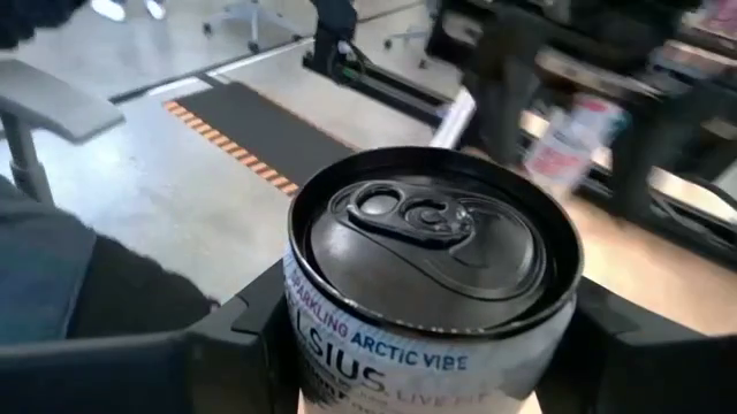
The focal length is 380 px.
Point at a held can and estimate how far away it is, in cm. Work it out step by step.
Position in the image: (432, 282)
Edge pixels: (285, 280), (578, 280)
Span in pixels = 578 − 285 = 293 px
True span ≈ 5.4 cm
Depth = focal length × true span / span in pixels = 380 × 5.4 / 293 = 7.0 cm
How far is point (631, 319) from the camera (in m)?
0.07
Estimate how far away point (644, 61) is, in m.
0.19
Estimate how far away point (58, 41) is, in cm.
211.8
